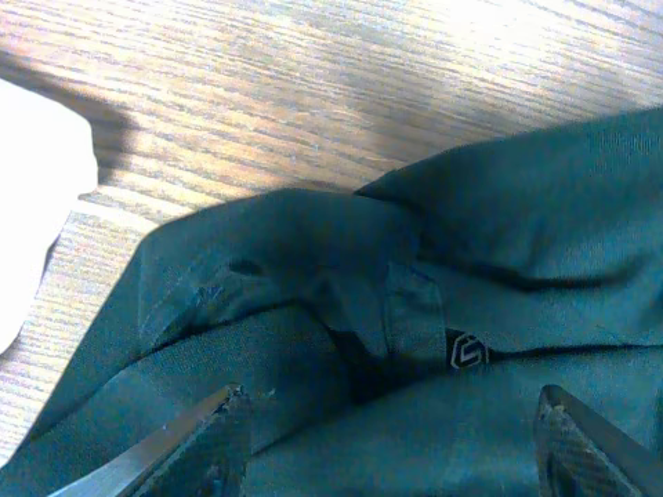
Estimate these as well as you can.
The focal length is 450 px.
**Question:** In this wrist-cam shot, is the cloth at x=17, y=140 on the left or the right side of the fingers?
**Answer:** Left.

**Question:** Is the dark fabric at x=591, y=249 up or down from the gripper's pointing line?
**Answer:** Down.

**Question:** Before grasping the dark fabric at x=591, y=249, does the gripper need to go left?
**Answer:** No.

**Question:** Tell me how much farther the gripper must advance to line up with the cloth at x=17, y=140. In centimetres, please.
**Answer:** 12.8 centimetres.

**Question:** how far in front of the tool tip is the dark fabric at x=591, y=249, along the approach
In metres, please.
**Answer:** 0.121 metres.

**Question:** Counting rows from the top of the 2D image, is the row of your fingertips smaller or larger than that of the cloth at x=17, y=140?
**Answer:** Larger.

